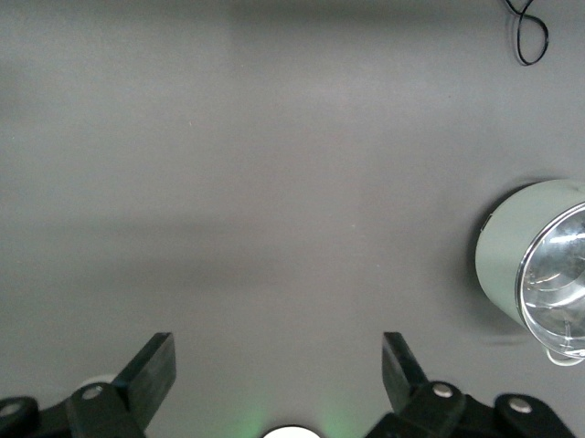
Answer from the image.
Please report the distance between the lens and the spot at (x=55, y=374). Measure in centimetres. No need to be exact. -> 66
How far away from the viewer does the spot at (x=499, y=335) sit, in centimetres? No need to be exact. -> 67
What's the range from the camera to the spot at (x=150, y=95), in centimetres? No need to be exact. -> 54
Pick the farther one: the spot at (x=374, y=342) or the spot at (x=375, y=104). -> spot at (x=374, y=342)
